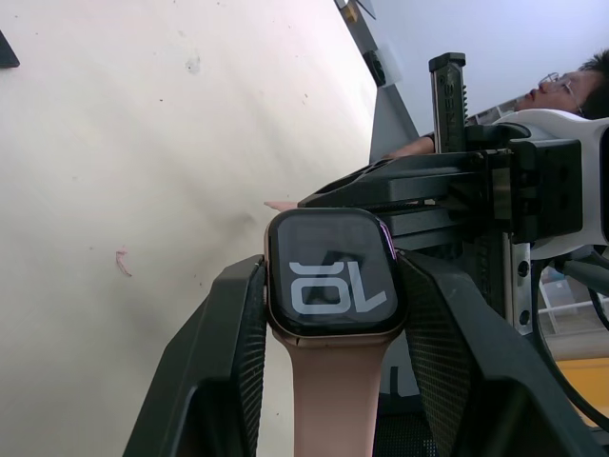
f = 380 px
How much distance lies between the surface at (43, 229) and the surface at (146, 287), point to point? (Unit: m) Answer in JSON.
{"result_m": 0.04}
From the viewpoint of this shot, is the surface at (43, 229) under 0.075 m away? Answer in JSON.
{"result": false}
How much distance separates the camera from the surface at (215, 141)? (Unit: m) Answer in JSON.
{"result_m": 0.20}
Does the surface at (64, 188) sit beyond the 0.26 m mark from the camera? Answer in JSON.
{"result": false}
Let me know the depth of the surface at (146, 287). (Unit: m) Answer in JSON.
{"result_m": 0.15}
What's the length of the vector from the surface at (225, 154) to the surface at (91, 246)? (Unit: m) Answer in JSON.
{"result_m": 0.10}
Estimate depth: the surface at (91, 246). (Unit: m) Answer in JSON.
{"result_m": 0.13}
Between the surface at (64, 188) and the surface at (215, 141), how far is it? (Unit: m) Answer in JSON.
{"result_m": 0.09}
